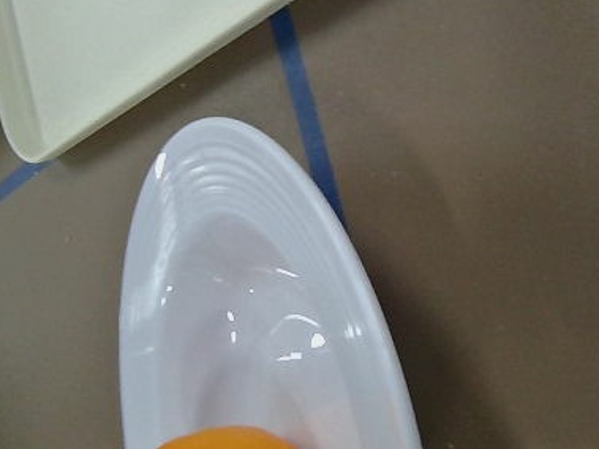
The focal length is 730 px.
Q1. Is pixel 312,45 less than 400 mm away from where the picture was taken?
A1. Yep.

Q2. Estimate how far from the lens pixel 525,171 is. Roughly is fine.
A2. About 192 mm.

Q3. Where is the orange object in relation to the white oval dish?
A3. The orange object is in or over the near end of the white oval dish, at the bottom edge of the photo.

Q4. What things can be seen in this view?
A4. White oval dish, off-white tray, orange object, blue tape lines, brown surface

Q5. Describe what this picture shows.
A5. A glossy white oval dish sits on a brown surface marked with blue lines, with part of an off-white tray at the top left and a rounded orange object at the bottom edge.

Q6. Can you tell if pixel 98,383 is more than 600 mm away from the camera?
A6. Nope.

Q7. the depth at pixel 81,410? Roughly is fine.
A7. About 402 mm.

